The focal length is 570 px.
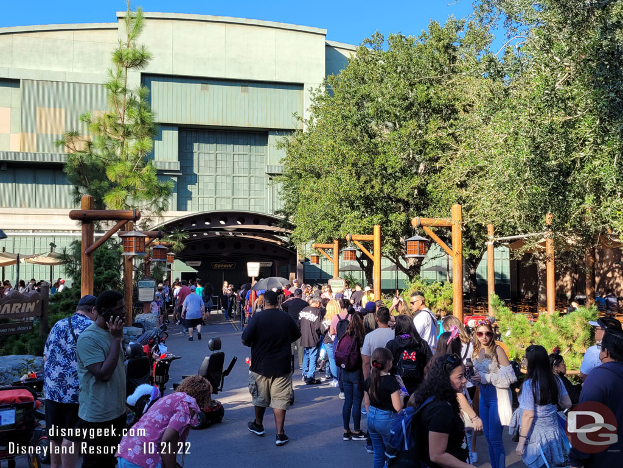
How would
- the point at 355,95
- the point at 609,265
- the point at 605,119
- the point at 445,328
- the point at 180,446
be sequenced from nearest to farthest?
the point at 180,446, the point at 445,328, the point at 605,119, the point at 355,95, the point at 609,265

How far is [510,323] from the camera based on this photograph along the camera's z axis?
376 inches

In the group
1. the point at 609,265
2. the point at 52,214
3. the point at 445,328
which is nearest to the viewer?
the point at 445,328

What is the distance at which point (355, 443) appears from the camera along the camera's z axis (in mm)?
6836

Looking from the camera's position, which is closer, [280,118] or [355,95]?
[355,95]

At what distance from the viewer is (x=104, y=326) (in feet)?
14.3

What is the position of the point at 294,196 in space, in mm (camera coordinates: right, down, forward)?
(-912, -1968, 29969)

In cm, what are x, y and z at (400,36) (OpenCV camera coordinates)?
(322, -718, 2073)

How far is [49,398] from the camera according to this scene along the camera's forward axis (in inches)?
187

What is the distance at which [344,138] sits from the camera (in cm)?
2091

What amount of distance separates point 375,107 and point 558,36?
11.2 metres

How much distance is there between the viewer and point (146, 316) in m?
14.8

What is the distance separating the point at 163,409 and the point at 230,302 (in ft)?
78.8

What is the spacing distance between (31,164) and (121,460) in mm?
33346

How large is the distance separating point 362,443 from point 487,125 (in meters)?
6.55

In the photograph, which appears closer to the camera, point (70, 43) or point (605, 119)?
point (605, 119)

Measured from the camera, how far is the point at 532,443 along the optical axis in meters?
4.59

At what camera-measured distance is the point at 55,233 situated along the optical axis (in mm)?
27469

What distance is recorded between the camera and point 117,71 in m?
17.1

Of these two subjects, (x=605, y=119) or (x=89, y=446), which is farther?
(x=605, y=119)

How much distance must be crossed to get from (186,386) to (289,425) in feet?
11.8

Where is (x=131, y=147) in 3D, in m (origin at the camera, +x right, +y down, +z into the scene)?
(-5.67, -2.73, 17.92)

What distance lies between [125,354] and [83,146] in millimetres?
13235
